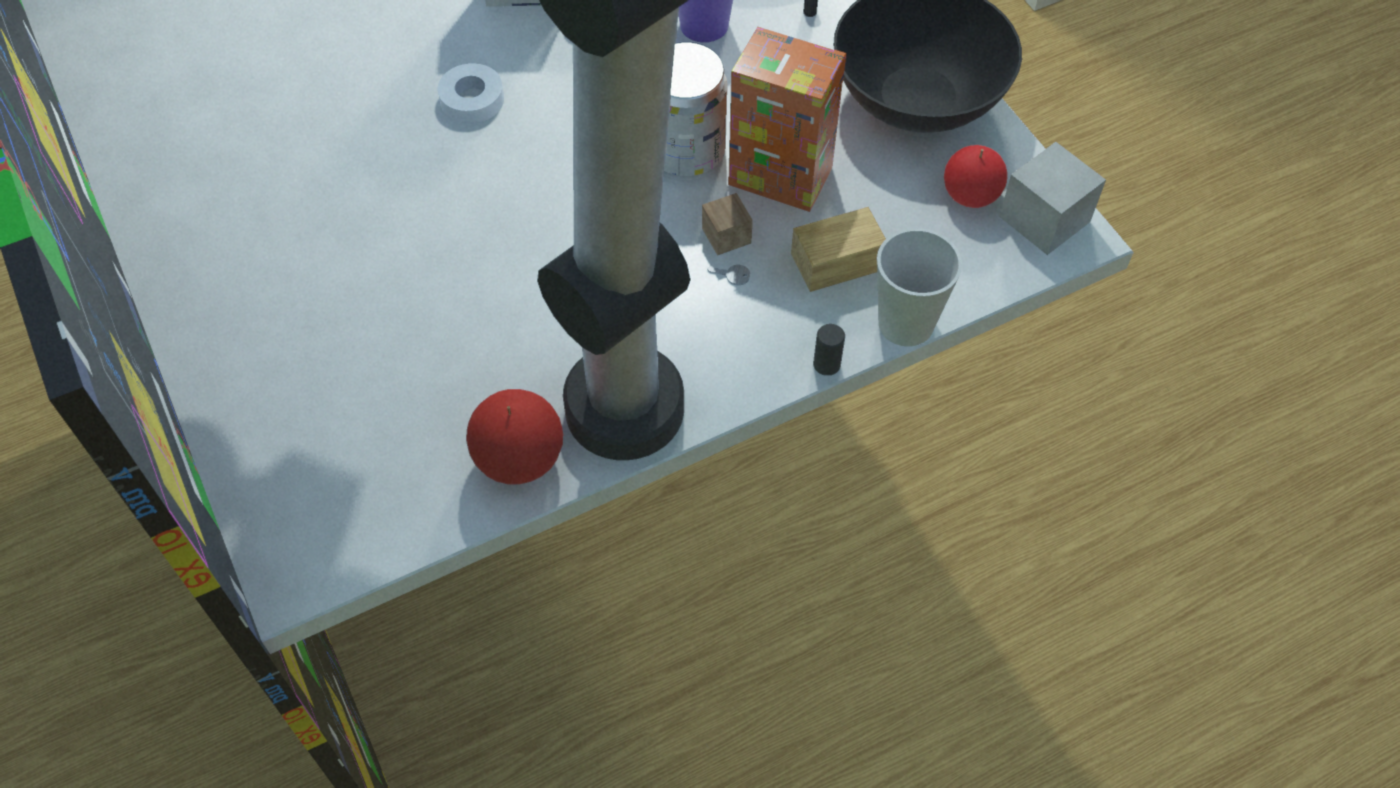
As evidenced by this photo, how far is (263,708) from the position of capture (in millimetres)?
2034

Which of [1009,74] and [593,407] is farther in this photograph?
[1009,74]

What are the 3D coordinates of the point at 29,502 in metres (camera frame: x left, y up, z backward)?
(1.044, -0.169, -2.210)

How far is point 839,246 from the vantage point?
1339mm

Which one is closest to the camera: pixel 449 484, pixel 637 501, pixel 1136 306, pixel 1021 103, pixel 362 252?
pixel 449 484

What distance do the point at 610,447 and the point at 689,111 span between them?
1.128ft

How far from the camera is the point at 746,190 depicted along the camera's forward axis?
1.428 meters

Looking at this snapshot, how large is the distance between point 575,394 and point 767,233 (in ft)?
0.907

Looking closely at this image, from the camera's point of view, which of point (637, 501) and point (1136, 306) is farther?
point (1136, 306)

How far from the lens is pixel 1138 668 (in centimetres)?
206.8

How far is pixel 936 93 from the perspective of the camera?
1.496 meters

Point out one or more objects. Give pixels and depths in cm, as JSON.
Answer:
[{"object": "box", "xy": [784, 117], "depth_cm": 131.9}]

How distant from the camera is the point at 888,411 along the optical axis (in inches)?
90.53

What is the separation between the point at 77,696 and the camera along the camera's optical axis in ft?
6.704

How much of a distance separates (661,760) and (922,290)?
0.938 m

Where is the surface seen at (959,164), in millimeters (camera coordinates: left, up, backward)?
(-253, 223, -1382)

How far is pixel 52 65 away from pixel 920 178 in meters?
0.931

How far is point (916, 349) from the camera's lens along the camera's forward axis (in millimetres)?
1331
